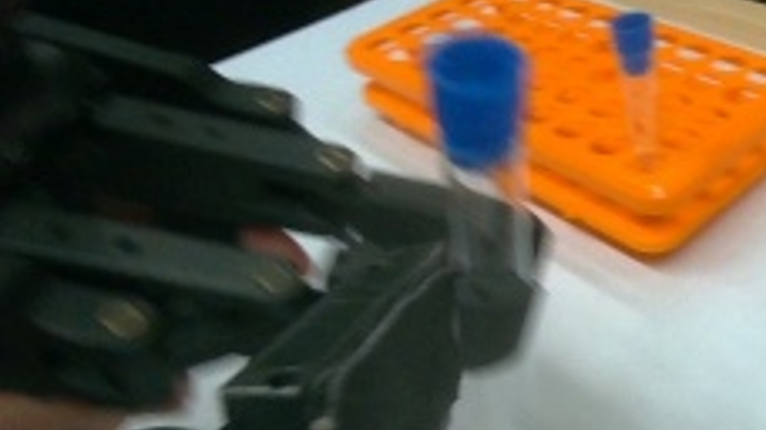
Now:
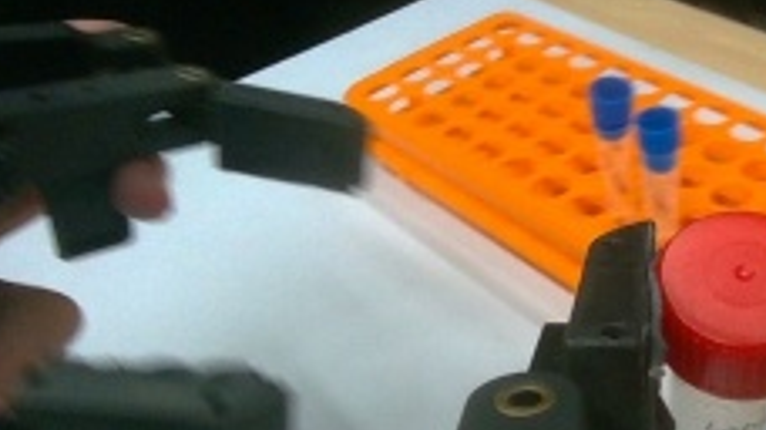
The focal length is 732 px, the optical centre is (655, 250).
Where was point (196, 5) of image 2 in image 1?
[206, 6]
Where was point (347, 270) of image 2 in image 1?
hidden
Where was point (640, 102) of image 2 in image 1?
hidden
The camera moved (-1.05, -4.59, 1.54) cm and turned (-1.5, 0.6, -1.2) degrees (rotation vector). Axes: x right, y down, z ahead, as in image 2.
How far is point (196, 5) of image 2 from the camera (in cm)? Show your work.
In image 1: (206, 6)
Lens distortion: small
With the camera's turn undone = (206, 6) rotated by (1.5, -0.6, 1.2) degrees = (197, -27)
Parallax in y = -27 - 5 = -32 px
Pixels from centre = -27 - 250 = -277 px
Depth = (focal length * move down - pixels from centre * move ahead) / parallax = (732 * (-4.59) - (-277) * 1.54) / (-32) = (-3359.88 - (-426.58)) / (-32) = -2933.3 / (-32) = 91.7 cm
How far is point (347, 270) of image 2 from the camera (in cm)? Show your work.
In image 1: hidden, so can't triangulate
Depth by eye ~ 36.3 cm
